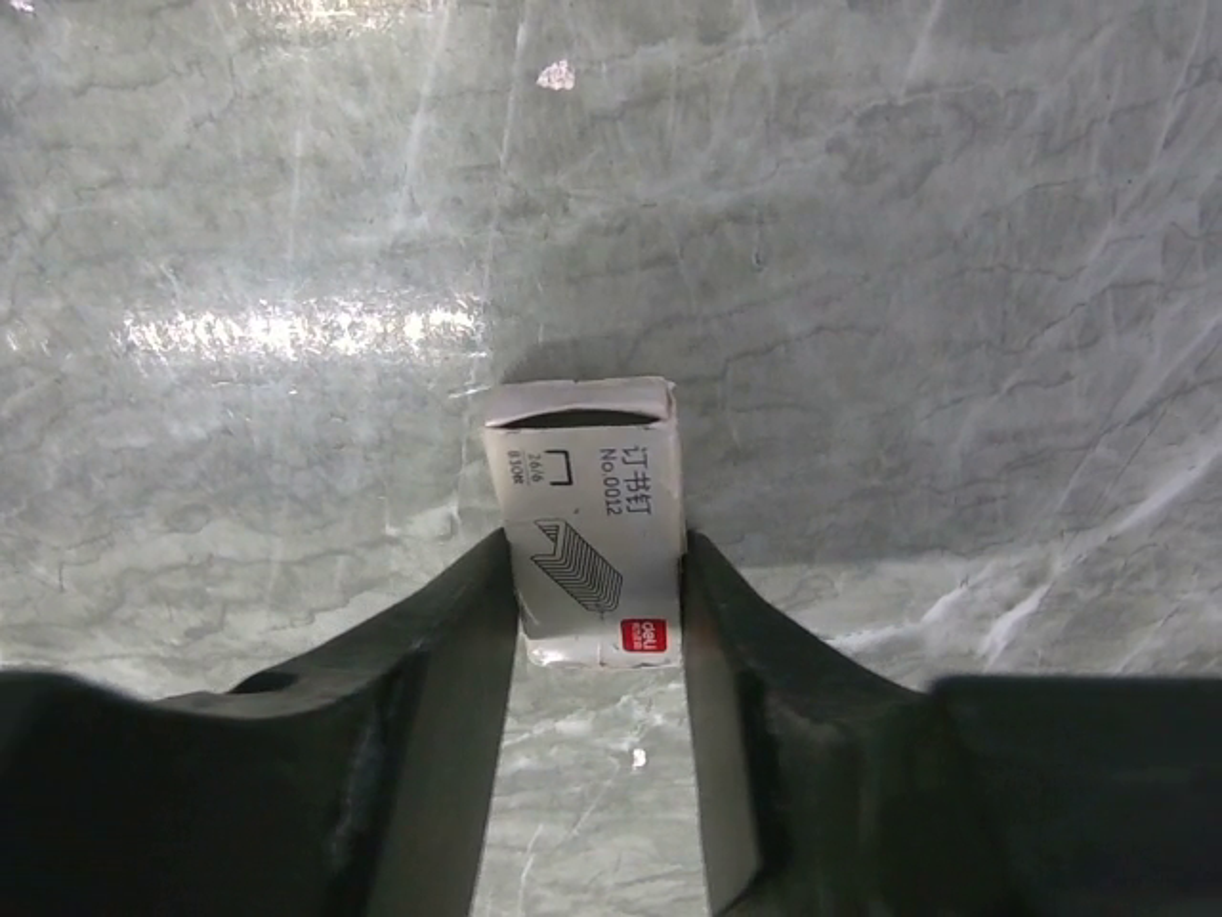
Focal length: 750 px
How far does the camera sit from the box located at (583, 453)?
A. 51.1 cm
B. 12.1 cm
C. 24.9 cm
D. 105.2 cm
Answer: B
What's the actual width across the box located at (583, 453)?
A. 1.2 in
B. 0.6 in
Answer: A
